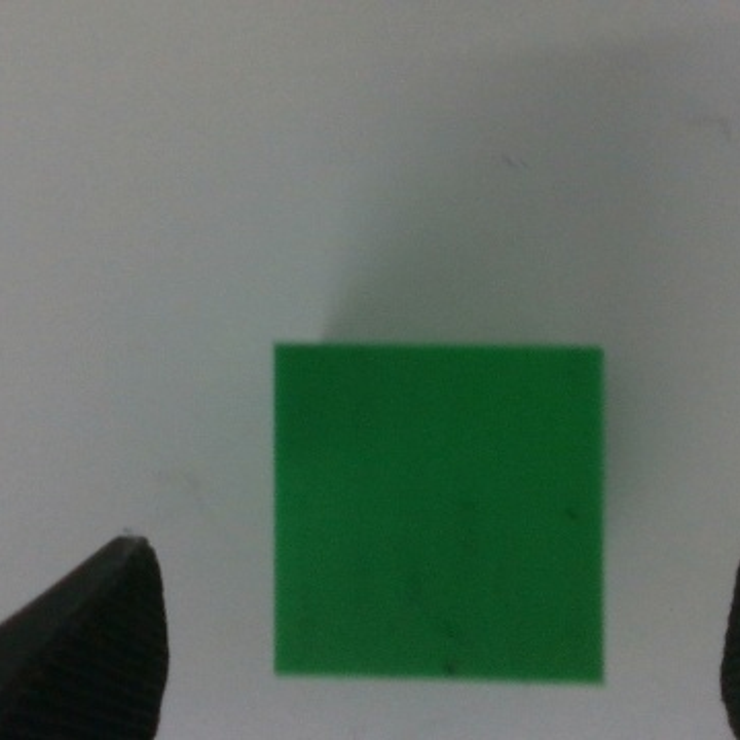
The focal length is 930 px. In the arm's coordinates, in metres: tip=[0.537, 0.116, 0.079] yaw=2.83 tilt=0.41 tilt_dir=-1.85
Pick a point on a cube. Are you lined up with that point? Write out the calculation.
Cube: at (436, 510)
Spot straight below the gripper: (431, 604)
Gap right in the picture ≈ 0.001 m
Gap up in the picture ≈ 0.014 m
Picture right, in the arm's axes = (cos(yaw), sin(yaw)) = (cos(2.83), sin(2.83)) = (-0.952, 0.307)
Picture up, in the arm's axes = (-sin(yaw), cos(yaw)) = (-0.307, -0.952)
Move = gap right × picture right + gap up × picture up = 0.001 × (-0.952, 0.307) + 0.014 × (-0.307, -0.952) = (-0.005, -0.013) m
New position = tip + move = (0.537, 0.116) + (-0.005, -0.013) = (0.532, 0.103) m
Distance to move = √((-0.005)² + (-0.013)²) = 0.014 m
Lined up (within 0.02 m)? 0.014 < 0.02, so yes
